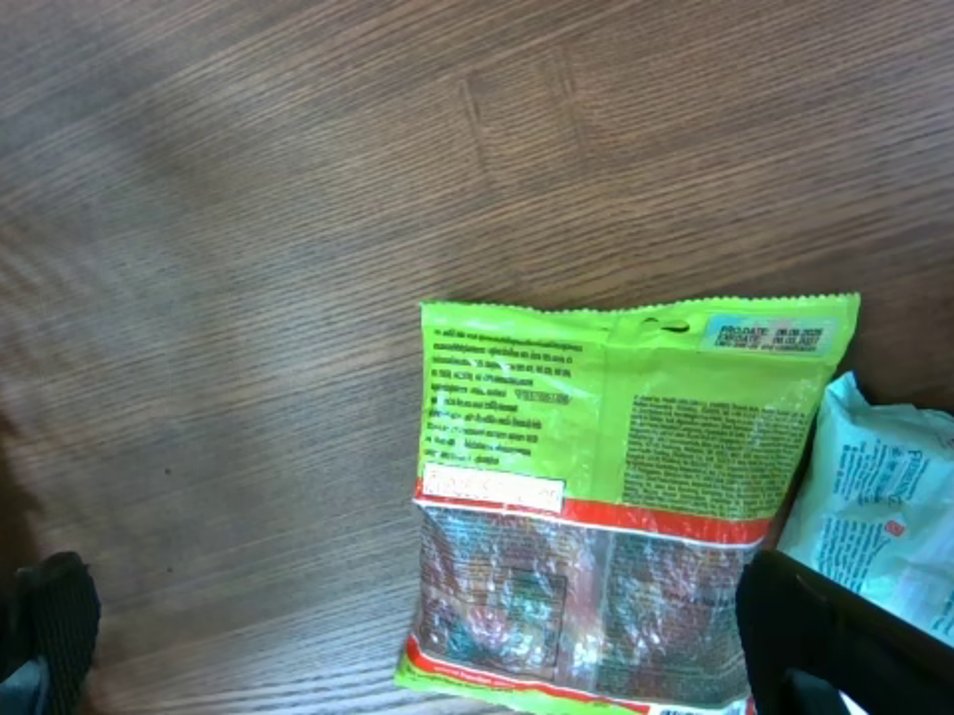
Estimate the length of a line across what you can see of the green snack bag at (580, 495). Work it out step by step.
Actual size ≈ 12.1 cm
Endpoints: (418, 483), (773, 510)
Size in pixels = sqrt((773 - 418)^2 + (510 - 483)^2) = 356 px
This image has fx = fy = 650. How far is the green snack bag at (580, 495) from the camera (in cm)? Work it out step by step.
Distance = focal length * actual size / size in pixels = 650 * 12.1 / 356 = 22.1 cm
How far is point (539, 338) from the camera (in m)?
0.223
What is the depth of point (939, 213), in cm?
22.4
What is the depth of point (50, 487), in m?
0.287
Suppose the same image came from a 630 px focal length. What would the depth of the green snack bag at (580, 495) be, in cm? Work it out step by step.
Distance = focal length * actual size / size in pixels = 630 * 12.1 / 356 = 21.4 cm
